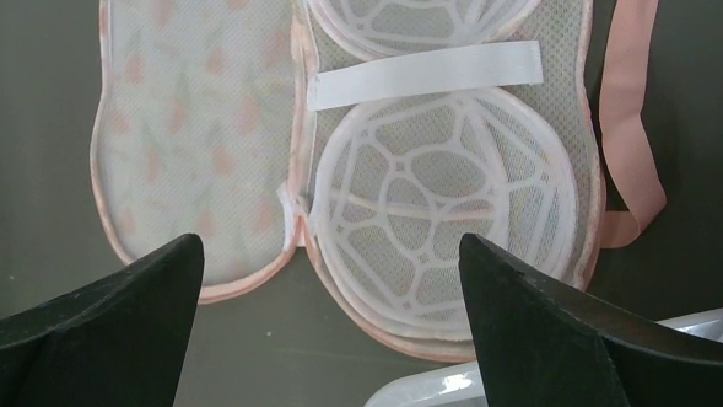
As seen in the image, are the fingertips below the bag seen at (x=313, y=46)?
yes

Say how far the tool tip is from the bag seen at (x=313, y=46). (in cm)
19.8cm

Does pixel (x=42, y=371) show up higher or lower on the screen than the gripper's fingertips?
lower

